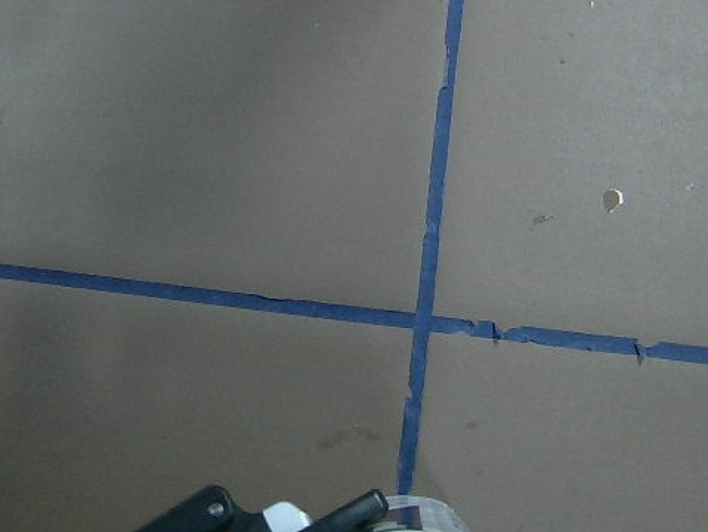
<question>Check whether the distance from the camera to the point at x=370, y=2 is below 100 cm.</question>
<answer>yep</answer>
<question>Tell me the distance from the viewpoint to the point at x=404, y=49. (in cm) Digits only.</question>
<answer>47.5</answer>
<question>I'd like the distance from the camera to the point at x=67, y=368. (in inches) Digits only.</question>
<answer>17.3</answer>
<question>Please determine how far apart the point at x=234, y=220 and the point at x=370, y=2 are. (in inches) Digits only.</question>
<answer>7.3</answer>
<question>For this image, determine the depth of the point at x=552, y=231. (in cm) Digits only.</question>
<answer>42.9</answer>
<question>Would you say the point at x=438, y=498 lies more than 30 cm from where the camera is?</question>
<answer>yep</answer>
